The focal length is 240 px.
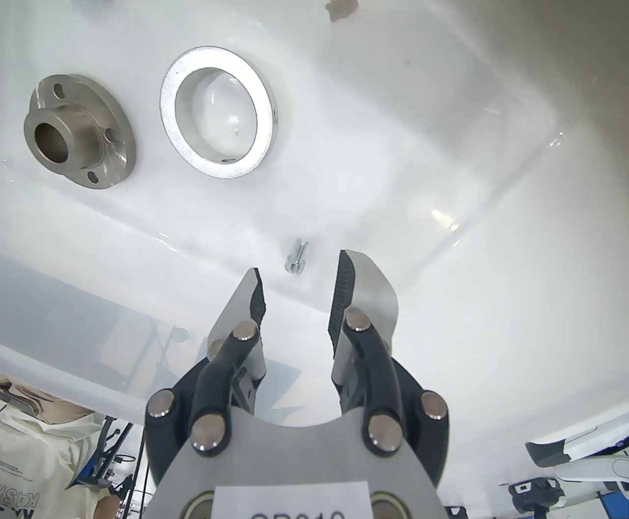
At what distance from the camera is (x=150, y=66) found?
10.8cm

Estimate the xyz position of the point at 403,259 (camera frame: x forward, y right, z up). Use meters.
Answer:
(0.164, 0.065, -0.002)

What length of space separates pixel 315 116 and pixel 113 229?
163 mm

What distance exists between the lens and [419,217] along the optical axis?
144mm

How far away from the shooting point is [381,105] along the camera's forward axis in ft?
0.36

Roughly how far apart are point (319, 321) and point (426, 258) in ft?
0.34

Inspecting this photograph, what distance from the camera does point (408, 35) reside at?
93 mm

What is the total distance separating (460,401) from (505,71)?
0.33m

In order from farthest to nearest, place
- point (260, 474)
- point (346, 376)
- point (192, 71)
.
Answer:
point (192, 71) > point (346, 376) > point (260, 474)

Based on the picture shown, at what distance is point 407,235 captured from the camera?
6.01 inches

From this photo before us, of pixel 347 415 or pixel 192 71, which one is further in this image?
pixel 192 71

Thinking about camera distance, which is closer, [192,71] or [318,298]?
[192,71]

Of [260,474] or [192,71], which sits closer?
[260,474]

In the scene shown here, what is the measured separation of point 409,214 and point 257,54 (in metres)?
0.12

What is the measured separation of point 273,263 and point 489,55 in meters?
0.17

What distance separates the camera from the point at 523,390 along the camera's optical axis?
0.25 m

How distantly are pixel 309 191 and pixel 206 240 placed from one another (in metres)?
0.08

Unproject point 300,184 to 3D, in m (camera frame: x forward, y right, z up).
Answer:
(0.139, -0.005, 0.043)

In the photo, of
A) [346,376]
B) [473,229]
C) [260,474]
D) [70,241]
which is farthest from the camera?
[70,241]

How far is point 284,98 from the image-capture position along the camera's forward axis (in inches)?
4.44

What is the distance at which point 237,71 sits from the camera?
102mm

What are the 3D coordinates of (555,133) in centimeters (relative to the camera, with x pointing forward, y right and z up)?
(10.7, 12.5, 6.3)

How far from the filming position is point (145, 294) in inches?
8.15
